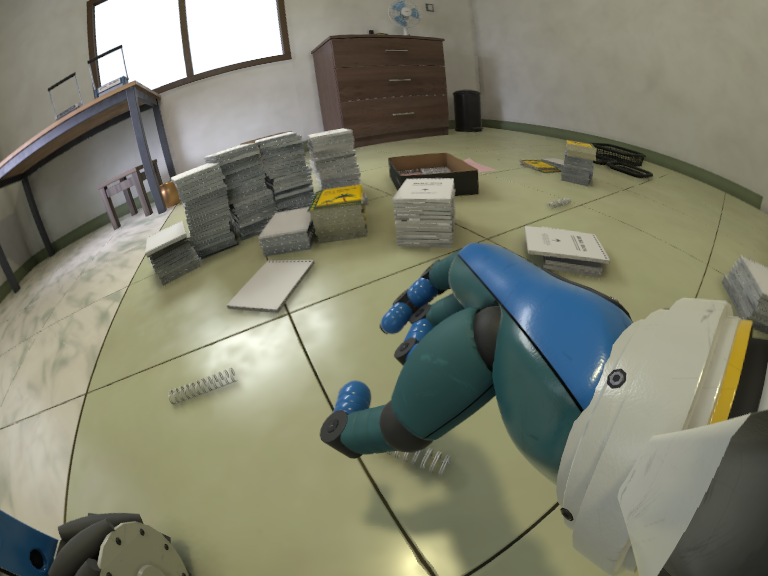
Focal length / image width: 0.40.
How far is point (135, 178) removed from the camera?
1.197 m

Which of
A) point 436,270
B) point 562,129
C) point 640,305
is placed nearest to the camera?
point 436,270

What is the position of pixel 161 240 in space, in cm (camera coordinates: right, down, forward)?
(-51.2, -10.9, 56.3)

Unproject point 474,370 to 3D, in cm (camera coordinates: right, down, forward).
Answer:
(2.5, 2.3, 8.0)

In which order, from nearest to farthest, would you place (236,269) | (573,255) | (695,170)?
(573,255) < (236,269) < (695,170)

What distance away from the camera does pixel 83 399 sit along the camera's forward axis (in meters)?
0.297

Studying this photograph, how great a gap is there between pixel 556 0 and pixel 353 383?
2934 mm

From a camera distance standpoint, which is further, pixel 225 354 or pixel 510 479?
pixel 225 354

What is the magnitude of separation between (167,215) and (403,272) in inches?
52.61

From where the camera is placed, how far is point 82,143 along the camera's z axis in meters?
1.207

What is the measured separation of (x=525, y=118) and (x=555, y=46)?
761mm

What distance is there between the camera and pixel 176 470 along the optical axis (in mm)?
228

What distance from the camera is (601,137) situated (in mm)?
1685

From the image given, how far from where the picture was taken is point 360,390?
13.6cm

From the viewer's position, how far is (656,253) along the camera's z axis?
47.1 centimetres

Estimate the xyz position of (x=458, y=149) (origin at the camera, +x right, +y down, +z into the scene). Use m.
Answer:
(0.409, -0.761, 1.517)

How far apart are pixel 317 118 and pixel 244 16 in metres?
1.055

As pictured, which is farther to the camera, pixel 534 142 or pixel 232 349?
pixel 534 142

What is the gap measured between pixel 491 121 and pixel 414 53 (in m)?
1.259

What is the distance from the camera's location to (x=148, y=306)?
0.509m

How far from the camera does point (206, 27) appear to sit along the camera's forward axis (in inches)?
52.15

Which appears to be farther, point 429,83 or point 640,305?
point 429,83

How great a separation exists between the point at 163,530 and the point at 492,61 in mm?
3407
